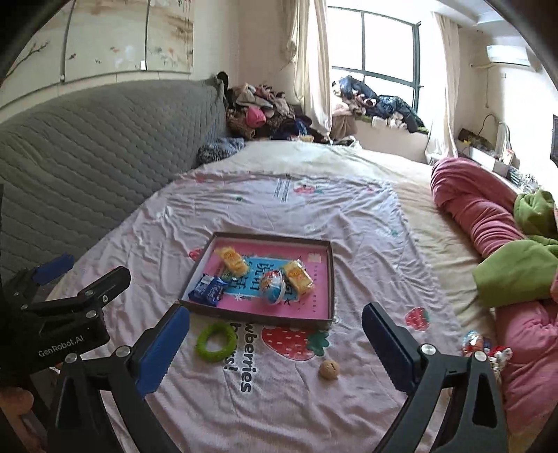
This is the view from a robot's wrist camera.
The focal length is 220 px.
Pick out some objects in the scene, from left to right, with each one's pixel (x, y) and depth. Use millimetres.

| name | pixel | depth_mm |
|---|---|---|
| green ring | [200, 347] | 312 |
| blue snack packet | [209, 290] | 406 |
| yellow wrapped snack | [233, 261] | 465 |
| pink shallow box | [240, 301] | 414 |
| clothes pile | [253, 112] | 1546 |
| round candy egg | [272, 287] | 383 |
| yellow wrapped snack | [295, 272] | 439 |
| clothes pile | [357, 99] | 2124 |

